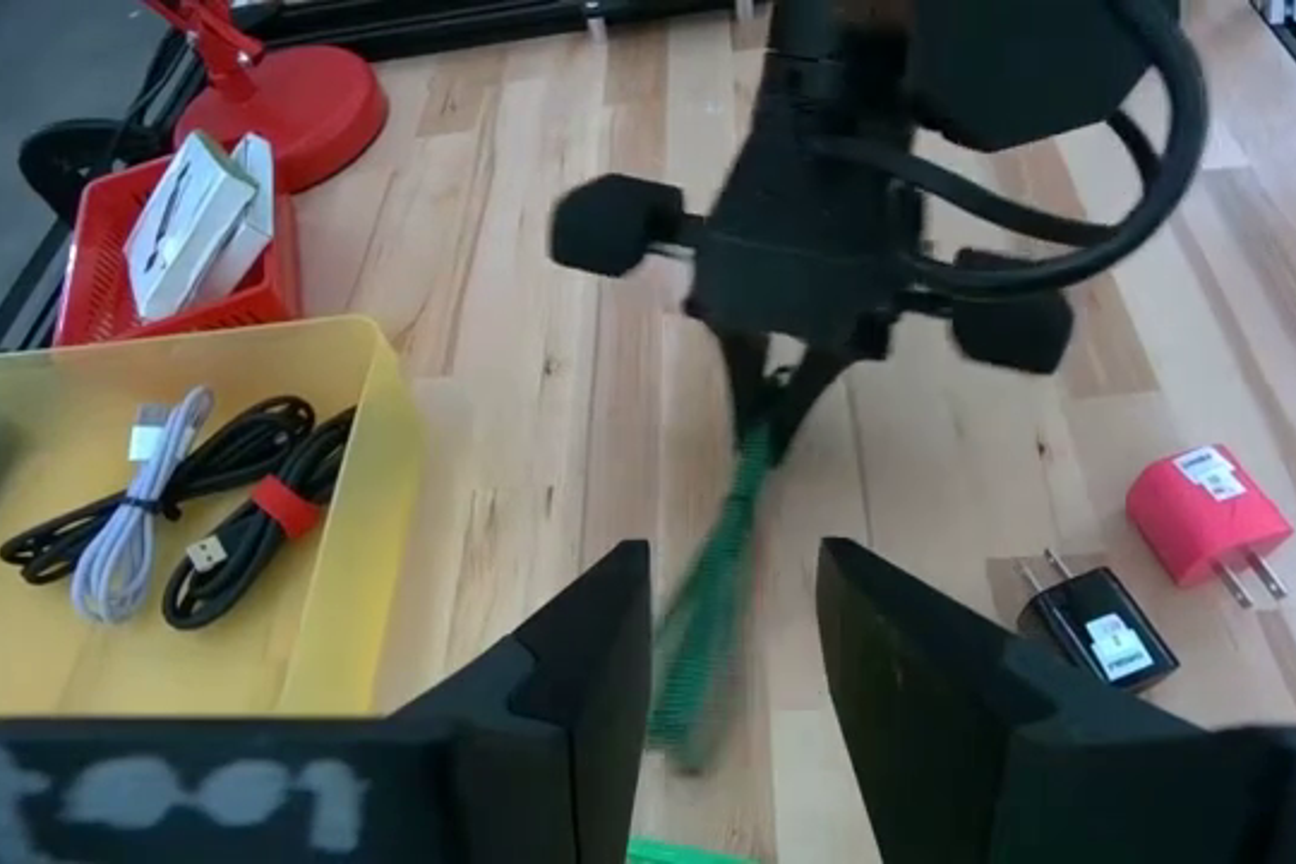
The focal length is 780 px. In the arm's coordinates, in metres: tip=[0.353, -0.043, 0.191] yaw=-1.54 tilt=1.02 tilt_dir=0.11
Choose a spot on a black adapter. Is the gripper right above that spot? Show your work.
Black adapter: pixel (1083, 615)
Going straight down, the gripper lands at: (778, 849)
Gap right in the image ≈ 0.108 m
Gap up in the image ≈ 0.061 m
Image right, in the arm's axes = (cos(yaw), sin(yaw)) = (cos(-1.54), sin(-1.54)) = (0.031, -1.000)
Image up, in the arm's axes = (-sin(yaw), cos(yaw)) = (1.000, 0.031)
Move = gap right × image right + gap up × image up = 0.108 × (0.031, -1.000) + 0.061 × (1.000, 0.031) = (0.064, -0.106) m
Target = tip + move = (0.353, -0.043) + (0.064, -0.106) = (0.417, -0.149) m
Length of the move = √(0.064² + (-0.106)²) = 0.124 m
Lined up (within 0.02 m)? 0.124 ≥ 0.02, so no
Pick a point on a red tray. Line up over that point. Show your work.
Red tray: pixel (97, 320)
Going straight down, the gripper lands at: (778, 849)
Gap right in the image ≈ -0.329 m
Gap up in the image ≈ 0.244 m
Image right, in the arm's axes = (cos(yaw), sin(yaw)) = (cos(-1.54), sin(-1.54)) = (0.031, -1.000)
Image up, in the arm's axes = (-sin(yaw), cos(yaw)) = (1.000, 0.031)
Move = gap right × image right + gap up × image up = -0.329 × (0.031, -1.000) + 0.244 × (1.000, 0.031) = (0.234, 0.337) m
Target = tip + move = (0.353, -0.043) + (0.234, 0.337) = (0.587, 0.294) m
Length of the move = √(0.234² + 0.337²) = 0.410 m
Lined up before the move (within 0.02 m)? 0.410 ≥ 0.02, so no
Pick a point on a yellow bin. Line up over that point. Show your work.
Yellow bin: pixel (6, 658)
Going straight down, the gripper lands at: (778, 849)
Gap right in the image ≈ -0.340 m
Gap up in the image ≈ 0.085 m
Image right, in the arm's axes = (cos(yaw), sin(yaw)) = (cos(-1.54), sin(-1.54)) = (0.031, -1.000)
Image up, in the arm's axes = (-sin(yaw), cos(yaw)) = (1.000, 0.031)
Move = gap right × image right + gap up × image up = -0.340 × (0.031, -1.000) + 0.085 × (1.000, 0.031) = (0.074, 0.343) m
Target = tip + move = (0.353, -0.043) + (0.074, 0.343) = (0.427, 0.300) m
Length of the move = √(0.074² + 0.343²) = 0.351 m
Lined up before the move (within 0.02 m)? 0.351 ≥ 0.02, so no
